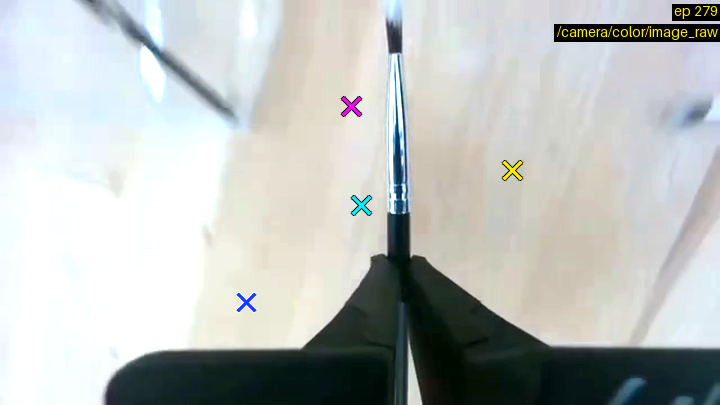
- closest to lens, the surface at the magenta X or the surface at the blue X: surface at the magenta X
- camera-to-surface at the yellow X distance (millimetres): 145
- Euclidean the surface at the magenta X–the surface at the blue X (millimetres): 101
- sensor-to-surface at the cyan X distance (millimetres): 155
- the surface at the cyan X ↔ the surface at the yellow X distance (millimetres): 63
